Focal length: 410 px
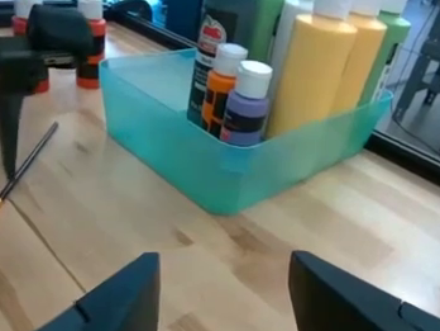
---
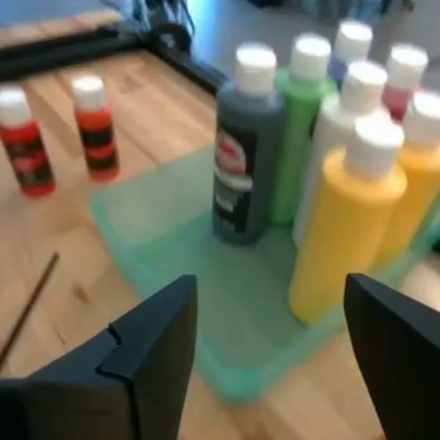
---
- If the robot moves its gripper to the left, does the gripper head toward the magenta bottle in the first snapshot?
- No.
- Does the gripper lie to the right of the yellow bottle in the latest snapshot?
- No.
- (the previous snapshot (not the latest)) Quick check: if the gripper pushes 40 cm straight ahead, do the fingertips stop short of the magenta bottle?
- No.
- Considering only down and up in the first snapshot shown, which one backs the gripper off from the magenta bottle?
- Down.
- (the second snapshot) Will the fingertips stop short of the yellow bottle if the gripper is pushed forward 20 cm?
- No.
